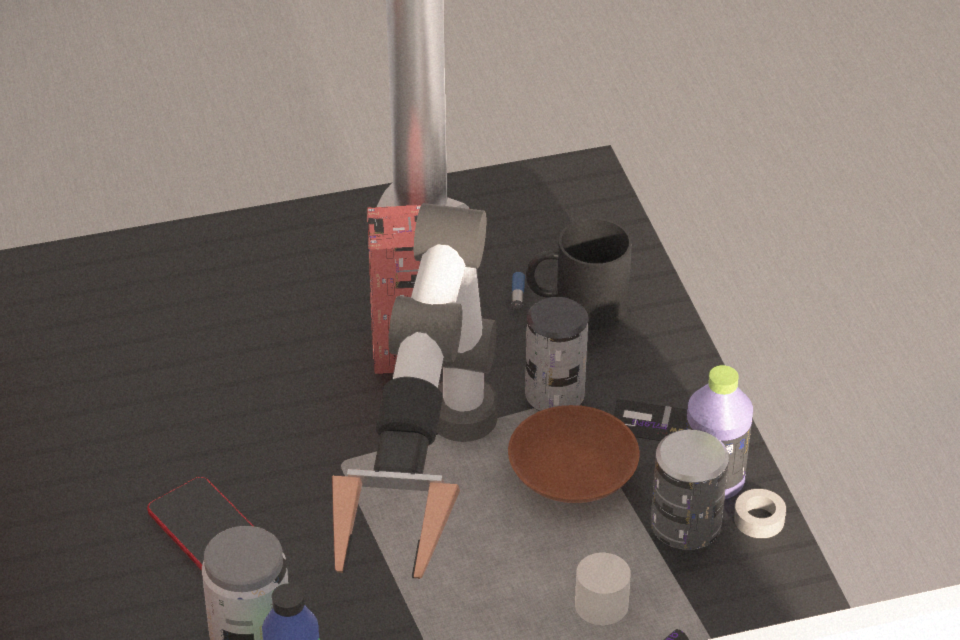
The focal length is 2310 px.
In the real scene, the spot at (622,459) and the jar at (241,581) are separated by 48 cm, point to point.
The cylinder at (602,588) has a depth from the camera of 229 cm.
From the viewpoint of this photo, the can at (689,489) is 233 cm away.
The distance from the camera to the jar at (241,581) comes out to 221 cm.
When the spot at (526,424) and the spot at (689,278) are compared by distance to the camera, the closer is the spot at (526,424).
The spot at (579,278) is at a depth of 260 cm.
From the viewpoint of this photo, the spot at (622,459) is 247 cm away.
